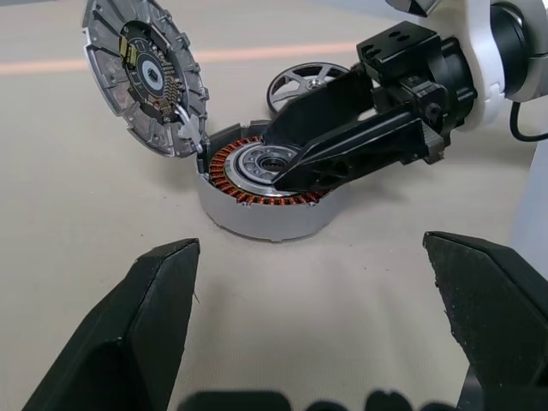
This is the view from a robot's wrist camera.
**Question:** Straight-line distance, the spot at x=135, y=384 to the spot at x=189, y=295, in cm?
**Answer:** About 3cm.

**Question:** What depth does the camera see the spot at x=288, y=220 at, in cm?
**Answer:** It's about 16cm away.

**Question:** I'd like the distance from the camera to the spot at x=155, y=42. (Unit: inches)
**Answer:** Looks like 6in.

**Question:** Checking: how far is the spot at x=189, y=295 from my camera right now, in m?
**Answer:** Close to 0.09m.

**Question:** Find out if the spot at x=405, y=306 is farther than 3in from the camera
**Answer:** yes

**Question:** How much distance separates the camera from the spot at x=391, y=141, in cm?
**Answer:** It's roughly 14cm from the lens.

